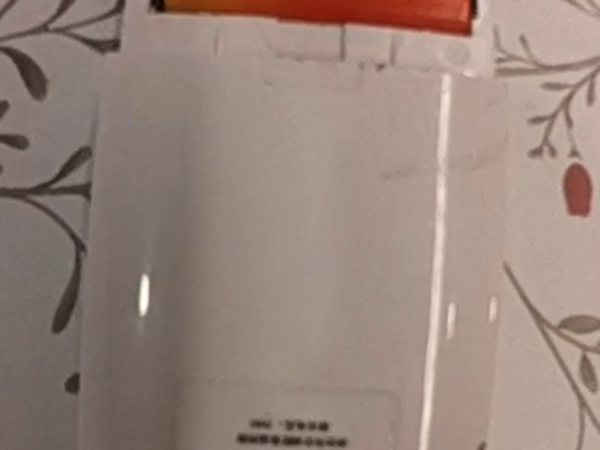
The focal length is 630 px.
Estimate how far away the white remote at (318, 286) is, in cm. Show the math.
Actual size ≈ 5.3 cm
Endpoints: (84, 272), (495, 298)
Size in pixels = √((495 − 84)² + (298 − 272)²) = 412 px
Distance from the camera = focal length × actual size ÷ size in pixels = 630 × 5.3 ÷ 412 = 8.1 cm
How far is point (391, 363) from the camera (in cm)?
7.8
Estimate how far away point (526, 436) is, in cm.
9.3
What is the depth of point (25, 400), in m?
0.10
